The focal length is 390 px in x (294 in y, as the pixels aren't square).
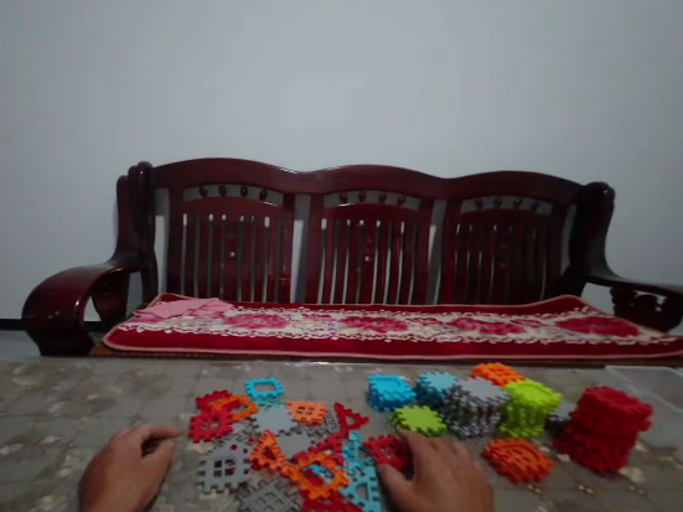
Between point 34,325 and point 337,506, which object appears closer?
point 337,506

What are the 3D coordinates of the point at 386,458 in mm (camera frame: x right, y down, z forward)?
(50, 304, 419)

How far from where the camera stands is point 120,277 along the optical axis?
45.82 inches

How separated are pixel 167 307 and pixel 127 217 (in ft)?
1.477

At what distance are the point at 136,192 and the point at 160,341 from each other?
0.707m

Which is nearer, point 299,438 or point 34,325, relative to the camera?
point 299,438

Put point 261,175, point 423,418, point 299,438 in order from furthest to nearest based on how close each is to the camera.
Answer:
point 261,175 → point 423,418 → point 299,438

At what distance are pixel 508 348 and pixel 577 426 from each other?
59.3cm

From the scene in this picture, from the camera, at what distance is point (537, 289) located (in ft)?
5.213

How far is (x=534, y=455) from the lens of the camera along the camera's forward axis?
1.446 feet

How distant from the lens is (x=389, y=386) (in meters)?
0.538

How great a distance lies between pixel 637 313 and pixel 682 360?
305 millimetres

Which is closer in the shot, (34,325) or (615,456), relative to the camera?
(615,456)

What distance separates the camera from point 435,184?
1.496m

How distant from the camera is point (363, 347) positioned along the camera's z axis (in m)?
0.964

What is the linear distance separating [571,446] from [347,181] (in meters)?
1.217

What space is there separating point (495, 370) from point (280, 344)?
1.747ft

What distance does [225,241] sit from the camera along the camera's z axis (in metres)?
1.371

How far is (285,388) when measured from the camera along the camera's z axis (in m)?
0.553

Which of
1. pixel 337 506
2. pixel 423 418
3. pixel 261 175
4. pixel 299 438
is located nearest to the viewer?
pixel 337 506

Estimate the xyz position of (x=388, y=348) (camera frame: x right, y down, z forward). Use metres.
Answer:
(0.113, 0.310, 0.973)

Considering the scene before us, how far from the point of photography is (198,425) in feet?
1.442

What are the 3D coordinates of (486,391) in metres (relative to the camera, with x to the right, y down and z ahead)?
(0.176, 0.223, 0.485)
